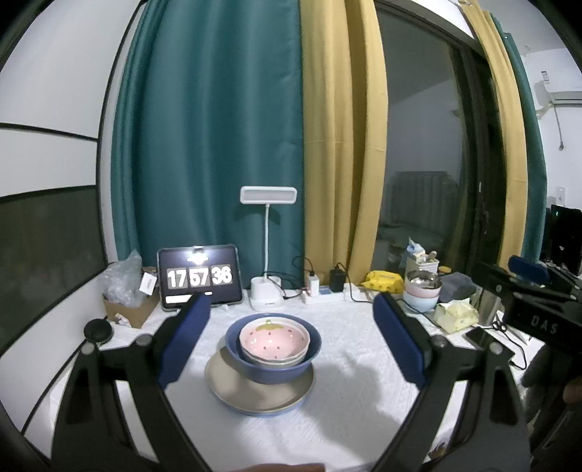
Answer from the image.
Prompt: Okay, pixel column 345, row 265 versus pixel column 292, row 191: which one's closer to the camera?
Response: Pretty sure it's pixel column 292, row 191.

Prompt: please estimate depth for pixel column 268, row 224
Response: The depth is 69.4 centimetres.

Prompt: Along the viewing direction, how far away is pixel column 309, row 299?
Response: Estimated at 66.1 centimetres.

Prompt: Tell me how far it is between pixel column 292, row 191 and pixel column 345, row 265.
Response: 32.4 centimetres or so.

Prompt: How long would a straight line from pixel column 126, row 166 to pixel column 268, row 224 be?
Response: Approximately 49.3 centimetres.

